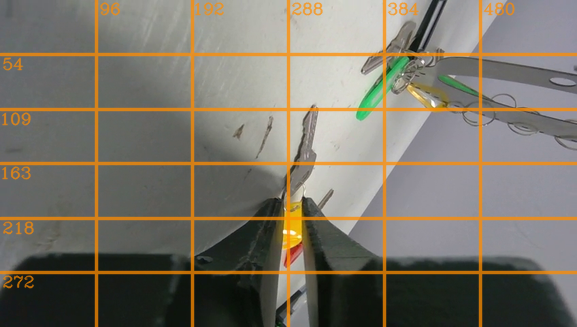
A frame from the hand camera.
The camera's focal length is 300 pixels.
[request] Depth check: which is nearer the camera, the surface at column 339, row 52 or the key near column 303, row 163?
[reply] The surface at column 339, row 52
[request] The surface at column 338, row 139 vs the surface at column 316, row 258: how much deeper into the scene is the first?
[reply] 0.109 m
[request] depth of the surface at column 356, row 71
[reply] 0.146 m
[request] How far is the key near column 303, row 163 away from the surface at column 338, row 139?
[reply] 0.042 m
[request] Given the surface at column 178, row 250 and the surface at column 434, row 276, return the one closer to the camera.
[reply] The surface at column 434, row 276
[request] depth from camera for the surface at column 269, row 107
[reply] 0.100 m
